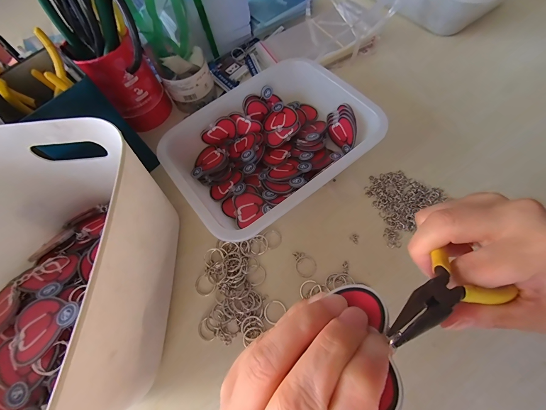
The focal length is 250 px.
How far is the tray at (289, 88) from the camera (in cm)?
33.2
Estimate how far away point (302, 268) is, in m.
0.296
